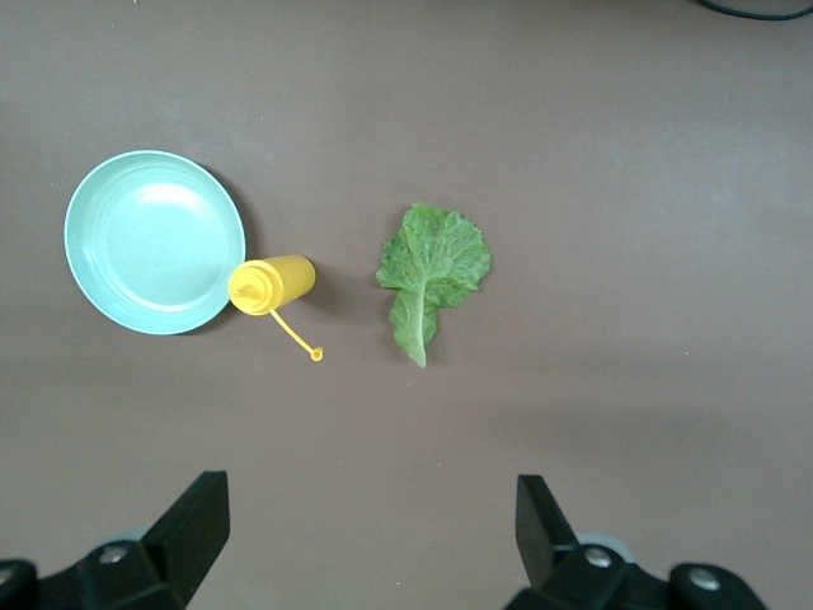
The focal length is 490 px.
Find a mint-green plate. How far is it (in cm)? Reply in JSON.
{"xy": [154, 228], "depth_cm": 54.4}
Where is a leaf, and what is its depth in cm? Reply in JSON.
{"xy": [436, 261], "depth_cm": 52.9}
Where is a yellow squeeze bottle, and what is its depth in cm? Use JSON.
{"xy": [263, 285], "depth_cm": 40.5}
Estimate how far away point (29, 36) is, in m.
0.52
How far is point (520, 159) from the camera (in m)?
0.53
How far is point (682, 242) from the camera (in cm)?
53.9
